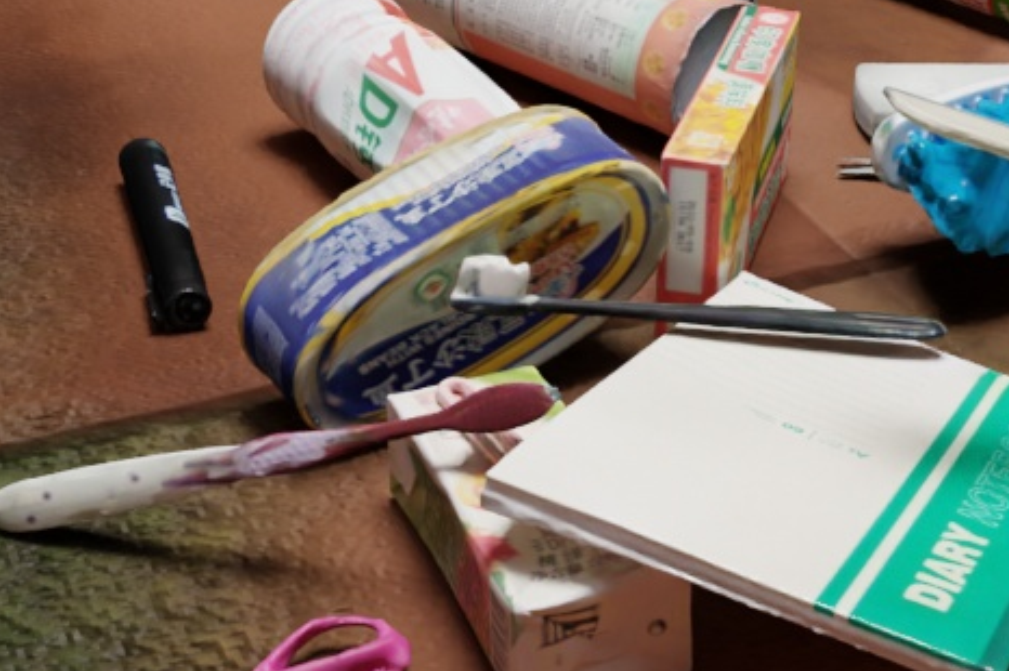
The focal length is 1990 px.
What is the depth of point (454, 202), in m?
0.66
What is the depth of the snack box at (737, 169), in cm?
77.9
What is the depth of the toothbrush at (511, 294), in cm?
66.2
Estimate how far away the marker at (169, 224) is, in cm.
77.1
